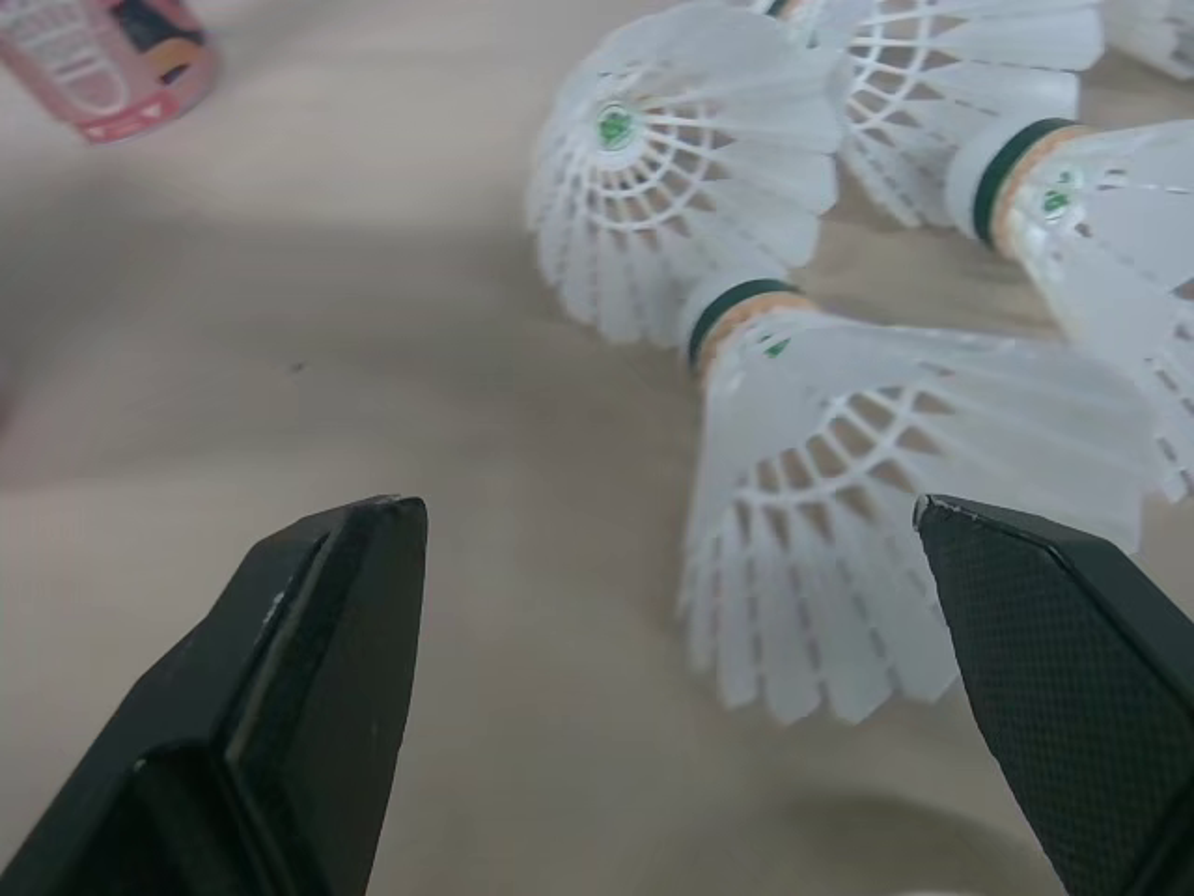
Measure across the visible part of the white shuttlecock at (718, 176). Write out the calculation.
Physical span ≈ 7.1 cm
Edge pixels: (536, 164), (836, 184)
Apparent span = √((836 - 536)² + (184 - 164)²) = 301 px
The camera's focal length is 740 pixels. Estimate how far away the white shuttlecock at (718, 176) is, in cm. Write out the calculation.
Distance = focal length × physical span / apparent span = 740 × 7.1 / 301 = 17.5 cm
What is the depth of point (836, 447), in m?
0.12
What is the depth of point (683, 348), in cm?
15.0
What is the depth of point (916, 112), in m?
0.17
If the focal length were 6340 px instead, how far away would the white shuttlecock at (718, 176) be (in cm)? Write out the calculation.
Distance = focal length × physical span / apparent span = 6340 × 7.1 / 301 = 149.5 cm
